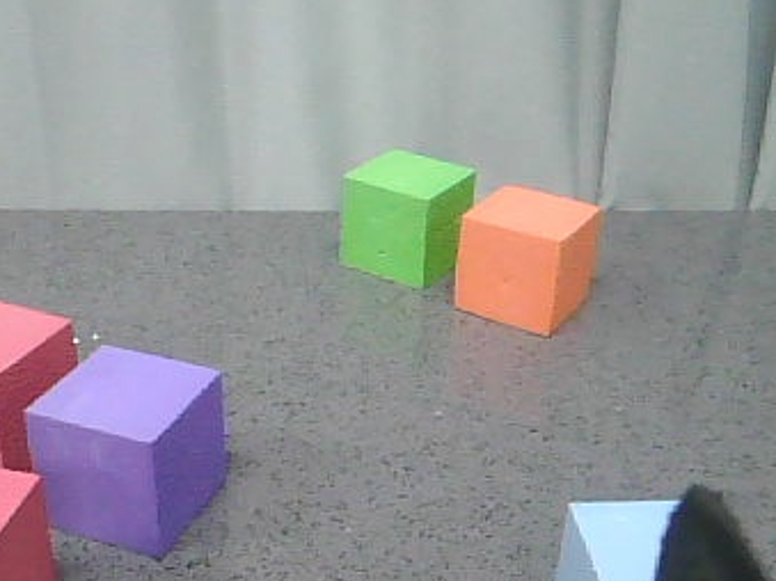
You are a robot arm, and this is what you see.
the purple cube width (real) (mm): 93
